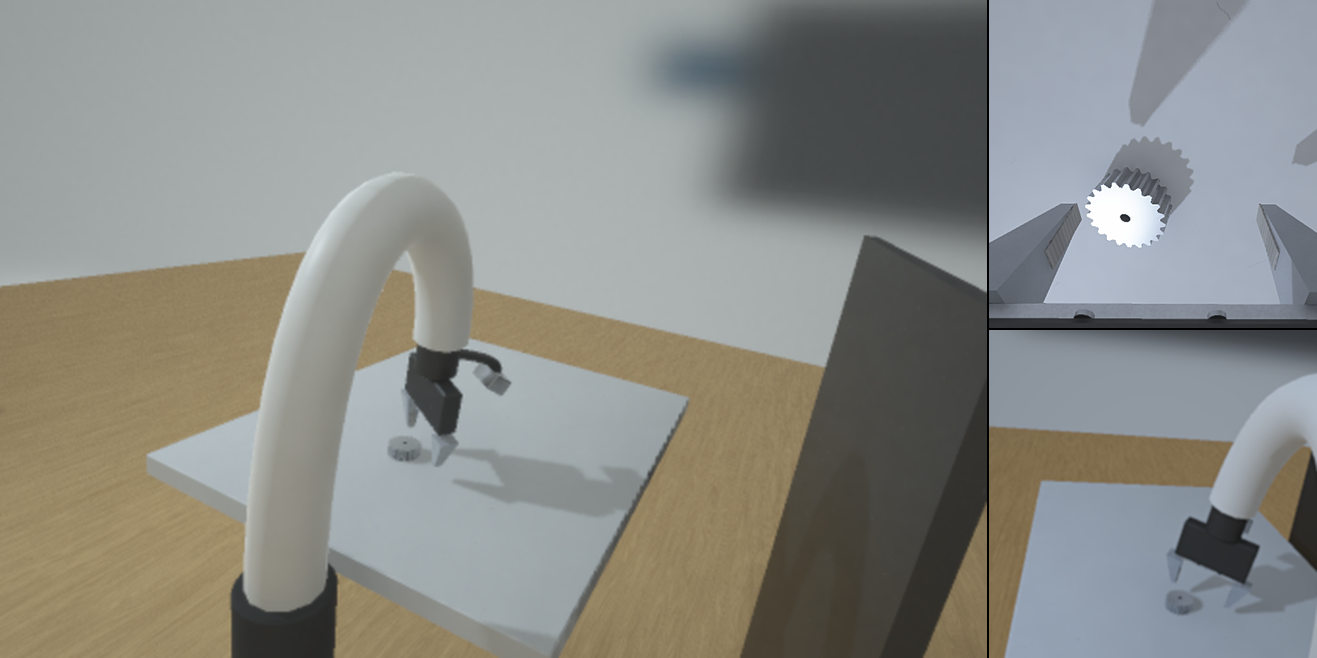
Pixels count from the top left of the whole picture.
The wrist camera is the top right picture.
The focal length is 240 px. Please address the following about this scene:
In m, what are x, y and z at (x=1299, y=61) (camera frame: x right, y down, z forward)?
(0.058, -0.040, 0.091)

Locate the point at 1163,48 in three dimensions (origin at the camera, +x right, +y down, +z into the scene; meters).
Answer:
(0.005, -0.048, 0.104)

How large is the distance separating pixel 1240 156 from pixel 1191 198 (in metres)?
0.037

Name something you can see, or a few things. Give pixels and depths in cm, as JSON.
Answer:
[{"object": "gear", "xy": [1132, 203], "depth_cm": 12.8}]

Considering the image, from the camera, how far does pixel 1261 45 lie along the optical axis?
9.3cm

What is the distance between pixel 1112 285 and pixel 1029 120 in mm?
136

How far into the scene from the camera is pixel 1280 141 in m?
0.107

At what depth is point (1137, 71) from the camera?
0.368ft

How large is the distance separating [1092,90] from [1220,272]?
5.35 inches

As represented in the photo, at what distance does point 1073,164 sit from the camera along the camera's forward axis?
0.487 feet

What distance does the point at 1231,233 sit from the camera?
0.462 feet

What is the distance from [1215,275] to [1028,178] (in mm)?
136

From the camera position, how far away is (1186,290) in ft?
0.582

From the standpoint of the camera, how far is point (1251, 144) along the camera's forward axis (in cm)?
11.2

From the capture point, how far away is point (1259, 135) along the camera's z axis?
0.356 ft
